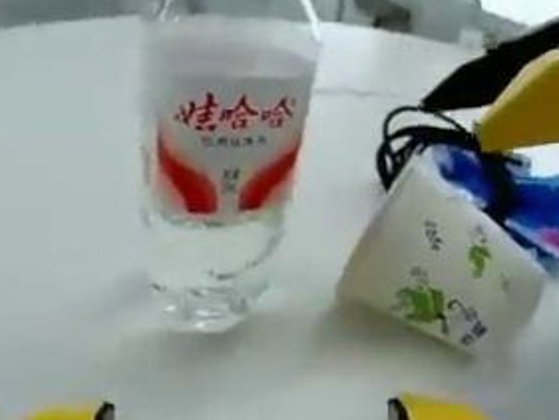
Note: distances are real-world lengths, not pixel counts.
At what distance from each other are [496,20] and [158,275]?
2857 millimetres

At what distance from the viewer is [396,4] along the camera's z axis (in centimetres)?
262.1

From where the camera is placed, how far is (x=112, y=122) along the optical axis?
13.41 inches

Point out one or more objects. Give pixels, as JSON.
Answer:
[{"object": "water bottle", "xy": [227, 94]}]

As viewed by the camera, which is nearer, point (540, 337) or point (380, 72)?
point (540, 337)

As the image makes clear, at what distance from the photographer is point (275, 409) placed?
149 mm

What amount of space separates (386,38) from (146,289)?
1.05 meters

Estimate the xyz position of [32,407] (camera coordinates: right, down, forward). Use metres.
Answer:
(-0.091, 0.074, 0.125)

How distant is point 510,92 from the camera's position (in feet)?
0.38

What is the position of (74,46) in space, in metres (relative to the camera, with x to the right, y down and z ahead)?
(-0.315, -0.261, 0.571)

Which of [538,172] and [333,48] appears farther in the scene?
[333,48]

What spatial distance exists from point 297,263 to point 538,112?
145 mm

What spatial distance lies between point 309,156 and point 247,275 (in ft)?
0.64

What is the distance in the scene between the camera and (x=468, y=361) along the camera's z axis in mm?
182

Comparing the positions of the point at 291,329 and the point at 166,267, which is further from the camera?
the point at 291,329

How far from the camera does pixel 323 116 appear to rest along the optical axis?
16.60 inches

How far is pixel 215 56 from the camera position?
0.349 feet

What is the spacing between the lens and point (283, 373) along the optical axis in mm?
163
